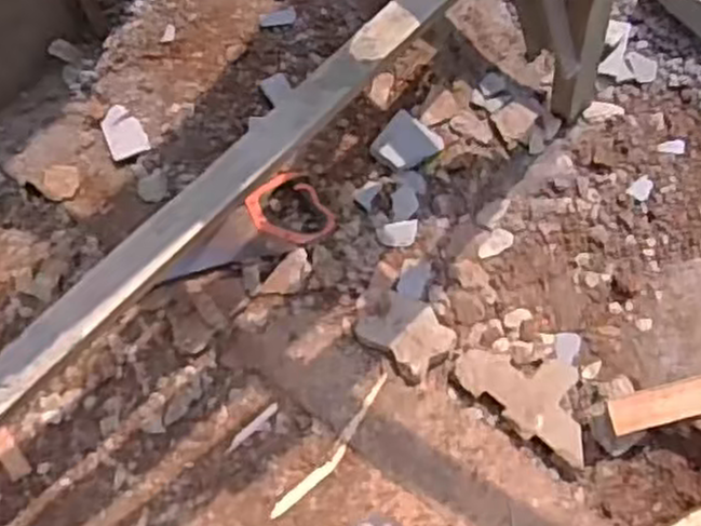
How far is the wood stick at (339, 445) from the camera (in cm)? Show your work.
Endpoints: (391, 372), (276, 520)
Actual size ~ 31.5 cm
Apparent size = sqrt((391 - 276)**2 + (520 - 372)**2) = 187 px
Focal length ~ 830 px
Distance from the camera = focal length * actual size / apparent size = 830 * 31.5 / 187 = 139.8 cm
